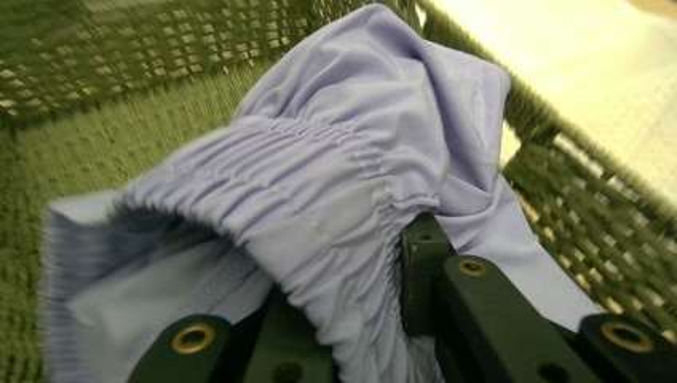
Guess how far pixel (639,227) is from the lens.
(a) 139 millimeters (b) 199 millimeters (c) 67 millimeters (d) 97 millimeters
a
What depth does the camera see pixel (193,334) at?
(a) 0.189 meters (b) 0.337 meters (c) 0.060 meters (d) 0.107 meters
c
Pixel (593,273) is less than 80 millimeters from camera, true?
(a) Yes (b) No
b
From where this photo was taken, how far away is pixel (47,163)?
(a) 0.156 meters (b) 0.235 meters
b
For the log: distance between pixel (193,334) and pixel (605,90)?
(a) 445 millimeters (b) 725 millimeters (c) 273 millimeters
a
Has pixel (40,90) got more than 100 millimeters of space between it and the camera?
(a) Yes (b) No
a
